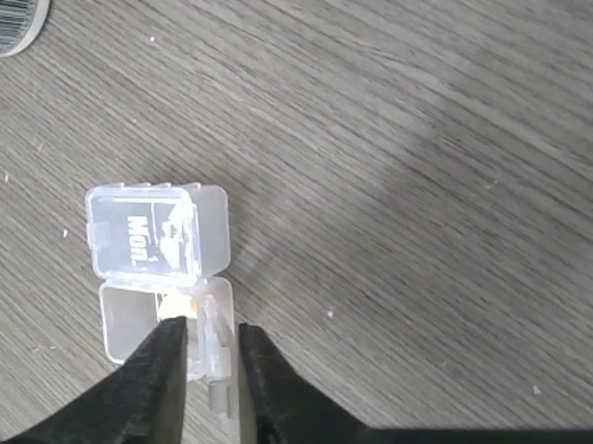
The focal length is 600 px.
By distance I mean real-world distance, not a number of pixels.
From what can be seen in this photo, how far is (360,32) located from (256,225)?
0.060m

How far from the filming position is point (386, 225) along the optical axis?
0.165m

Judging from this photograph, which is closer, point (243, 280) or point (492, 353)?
point (492, 353)

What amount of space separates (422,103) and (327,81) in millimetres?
26

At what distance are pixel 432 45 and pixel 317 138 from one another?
3.7 centimetres

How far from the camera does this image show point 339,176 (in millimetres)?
168

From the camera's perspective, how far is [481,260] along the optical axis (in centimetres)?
15.7

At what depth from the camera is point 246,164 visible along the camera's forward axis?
0.179 m

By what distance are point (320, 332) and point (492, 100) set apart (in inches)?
3.06

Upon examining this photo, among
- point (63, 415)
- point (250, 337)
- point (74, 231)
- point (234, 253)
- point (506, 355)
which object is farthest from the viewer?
point (74, 231)

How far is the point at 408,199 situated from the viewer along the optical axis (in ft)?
0.530

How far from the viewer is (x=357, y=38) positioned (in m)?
0.160

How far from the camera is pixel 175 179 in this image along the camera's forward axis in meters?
0.190

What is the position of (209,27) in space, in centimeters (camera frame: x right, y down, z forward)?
(-2.6, -5.6, 17.6)

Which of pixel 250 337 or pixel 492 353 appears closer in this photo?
pixel 250 337

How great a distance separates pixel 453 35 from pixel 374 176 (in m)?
0.039

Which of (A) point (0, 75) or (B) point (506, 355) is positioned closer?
(B) point (506, 355)

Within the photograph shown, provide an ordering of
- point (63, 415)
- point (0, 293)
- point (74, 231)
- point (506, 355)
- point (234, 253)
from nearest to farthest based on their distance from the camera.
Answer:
point (63, 415)
point (506, 355)
point (234, 253)
point (74, 231)
point (0, 293)

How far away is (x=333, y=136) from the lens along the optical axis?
0.548 ft

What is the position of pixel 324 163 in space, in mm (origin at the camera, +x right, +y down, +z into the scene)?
(7, -16, 169)

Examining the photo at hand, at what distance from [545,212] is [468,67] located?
39 mm

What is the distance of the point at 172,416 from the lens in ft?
0.359

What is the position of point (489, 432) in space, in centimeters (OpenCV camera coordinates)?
(1.1, 1.2, 3.5)
